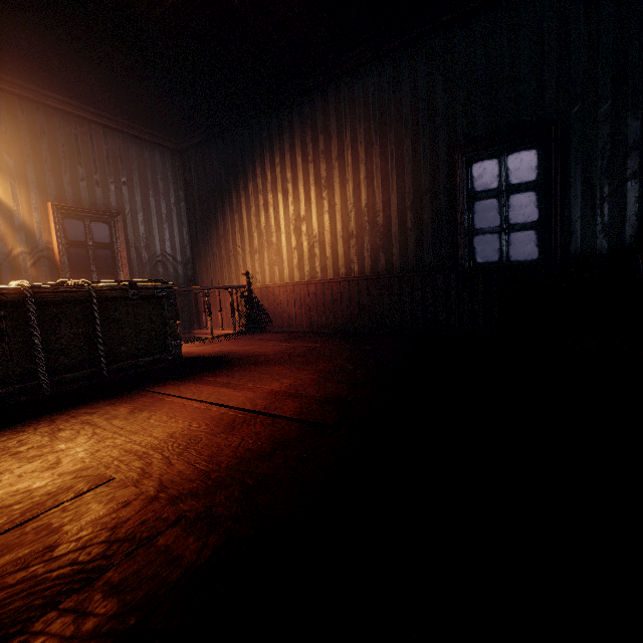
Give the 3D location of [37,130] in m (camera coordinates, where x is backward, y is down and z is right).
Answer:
(-4.81, -2.86, -4.25)

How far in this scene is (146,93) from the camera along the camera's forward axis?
506 cm

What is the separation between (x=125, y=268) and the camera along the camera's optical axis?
5770 mm

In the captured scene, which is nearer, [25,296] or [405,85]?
[25,296]

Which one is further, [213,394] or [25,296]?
[25,296]

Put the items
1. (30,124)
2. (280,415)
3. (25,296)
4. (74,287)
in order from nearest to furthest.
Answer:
(280,415) < (25,296) < (74,287) < (30,124)

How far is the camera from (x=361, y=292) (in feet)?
16.0

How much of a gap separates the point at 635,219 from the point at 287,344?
3.98 m

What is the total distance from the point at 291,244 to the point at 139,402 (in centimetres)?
382

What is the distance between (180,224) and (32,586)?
6898 millimetres

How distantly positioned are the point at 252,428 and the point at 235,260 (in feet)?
16.7

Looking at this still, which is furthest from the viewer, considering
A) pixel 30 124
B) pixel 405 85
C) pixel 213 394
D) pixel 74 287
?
pixel 30 124

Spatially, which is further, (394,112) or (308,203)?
(308,203)

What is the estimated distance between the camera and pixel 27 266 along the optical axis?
15.5ft

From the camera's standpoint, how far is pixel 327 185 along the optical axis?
5.02 m

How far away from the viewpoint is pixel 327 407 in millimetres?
1878

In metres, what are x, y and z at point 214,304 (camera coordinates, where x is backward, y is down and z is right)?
(-6.73, -0.35, -2.24)

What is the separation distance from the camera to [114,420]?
6.49 feet

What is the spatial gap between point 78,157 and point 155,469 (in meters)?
6.05

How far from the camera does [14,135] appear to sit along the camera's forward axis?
15.1 ft

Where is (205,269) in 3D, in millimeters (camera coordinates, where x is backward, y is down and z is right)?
(-6812, -1096, -2459)

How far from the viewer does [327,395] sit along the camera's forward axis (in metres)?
2.17

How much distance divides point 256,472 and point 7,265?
5450mm
